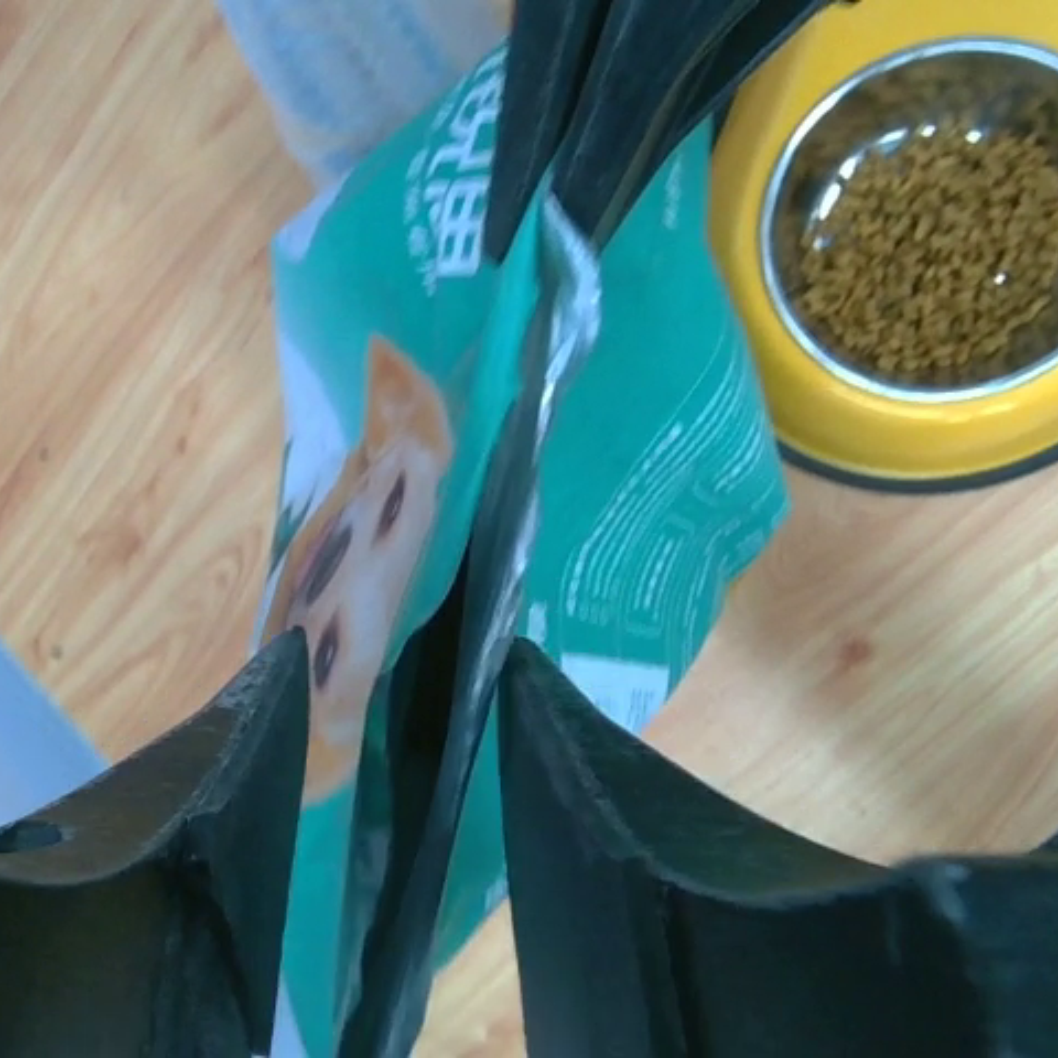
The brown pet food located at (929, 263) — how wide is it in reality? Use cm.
9.9
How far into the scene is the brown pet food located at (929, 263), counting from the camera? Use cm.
39.7
